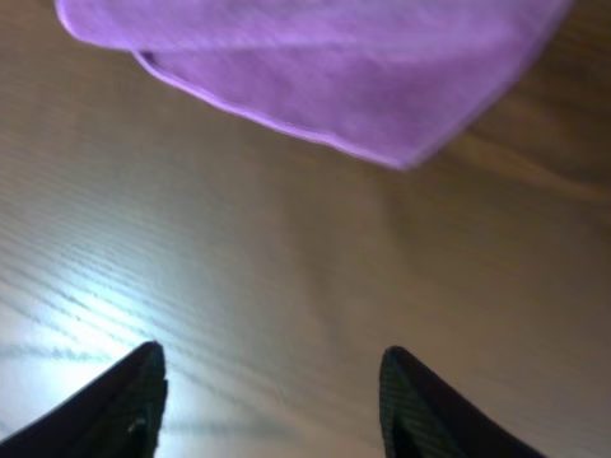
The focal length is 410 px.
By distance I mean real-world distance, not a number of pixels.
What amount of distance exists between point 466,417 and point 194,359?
0.649 ft

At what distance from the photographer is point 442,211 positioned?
0.776 feet

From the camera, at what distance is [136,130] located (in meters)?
0.227

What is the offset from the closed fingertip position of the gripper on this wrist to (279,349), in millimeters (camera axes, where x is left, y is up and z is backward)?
(7, -35, -142)

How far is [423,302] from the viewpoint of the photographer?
0.239 meters

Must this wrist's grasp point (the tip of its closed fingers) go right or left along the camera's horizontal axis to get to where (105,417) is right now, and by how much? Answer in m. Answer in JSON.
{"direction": "left", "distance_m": 0.023}

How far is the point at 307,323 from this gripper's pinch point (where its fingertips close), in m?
0.144

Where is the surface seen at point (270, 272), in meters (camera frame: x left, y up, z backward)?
(0.020, -0.025, -0.234)

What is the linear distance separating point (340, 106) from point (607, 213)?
0.159m

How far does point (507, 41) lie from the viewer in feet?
0.762

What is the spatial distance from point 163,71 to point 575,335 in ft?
0.900

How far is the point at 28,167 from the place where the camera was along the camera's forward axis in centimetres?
22.5

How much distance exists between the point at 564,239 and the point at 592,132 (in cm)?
6.0

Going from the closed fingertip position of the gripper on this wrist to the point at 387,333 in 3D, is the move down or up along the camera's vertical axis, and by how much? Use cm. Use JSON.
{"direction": "down", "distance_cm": 2.5}

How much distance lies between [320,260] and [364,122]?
80 millimetres

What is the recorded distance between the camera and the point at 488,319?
0.241 m

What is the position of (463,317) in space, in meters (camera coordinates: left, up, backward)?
(-0.089, -0.050, -0.240)

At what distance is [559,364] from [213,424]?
20.0cm

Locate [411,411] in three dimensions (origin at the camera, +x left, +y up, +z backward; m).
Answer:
(-0.020, -0.035, -0.081)

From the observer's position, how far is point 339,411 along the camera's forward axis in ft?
0.788

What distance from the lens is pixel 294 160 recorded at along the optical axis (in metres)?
0.232

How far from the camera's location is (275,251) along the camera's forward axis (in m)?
0.234
